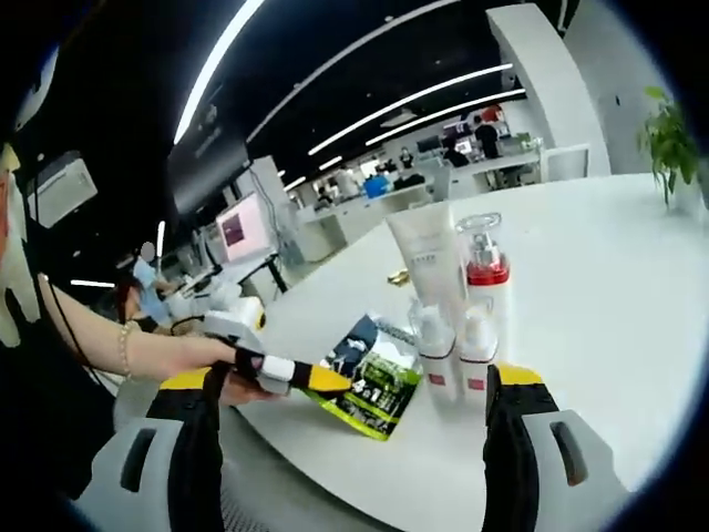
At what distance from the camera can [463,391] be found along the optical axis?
167 mm

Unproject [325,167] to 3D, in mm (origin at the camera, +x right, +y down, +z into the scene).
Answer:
(-610, -2396, 5258)

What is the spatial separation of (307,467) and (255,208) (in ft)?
2.691

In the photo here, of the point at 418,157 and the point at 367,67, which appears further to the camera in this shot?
the point at 418,157

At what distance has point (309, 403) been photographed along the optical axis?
279 millimetres

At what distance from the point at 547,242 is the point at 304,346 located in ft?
1.799

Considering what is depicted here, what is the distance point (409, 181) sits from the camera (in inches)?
102.82

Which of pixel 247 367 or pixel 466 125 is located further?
pixel 466 125

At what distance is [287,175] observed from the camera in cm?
530.9

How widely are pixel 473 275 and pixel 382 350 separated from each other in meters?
0.152

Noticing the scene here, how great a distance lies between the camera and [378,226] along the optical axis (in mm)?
1166

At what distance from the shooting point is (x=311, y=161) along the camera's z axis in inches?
206.05

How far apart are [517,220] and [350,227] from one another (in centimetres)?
277.4

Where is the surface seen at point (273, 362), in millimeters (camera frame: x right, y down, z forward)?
(-78, 96, 216)

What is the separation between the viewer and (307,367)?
0.746 feet

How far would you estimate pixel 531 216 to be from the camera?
505mm

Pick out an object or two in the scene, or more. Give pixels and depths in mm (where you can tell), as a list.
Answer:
- white tube (425, 261): 200 mm
- red band (484, 272)
- white table (622, 288)
- plant (668, 139)
